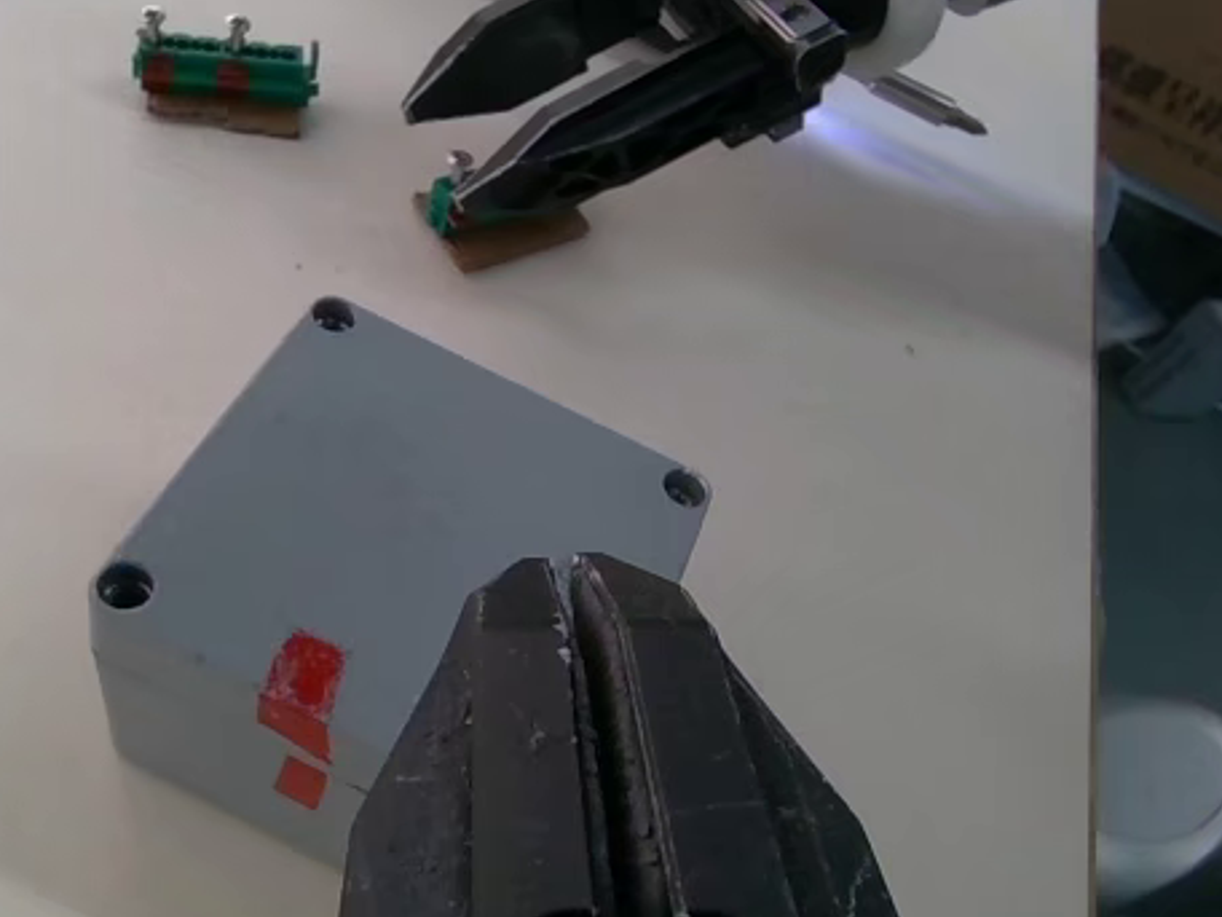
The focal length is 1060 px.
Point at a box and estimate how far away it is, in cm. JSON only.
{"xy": [277, 609], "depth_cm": 14.7}
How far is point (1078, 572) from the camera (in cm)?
26.6
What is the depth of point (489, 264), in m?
0.27
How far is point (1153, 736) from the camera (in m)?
0.38
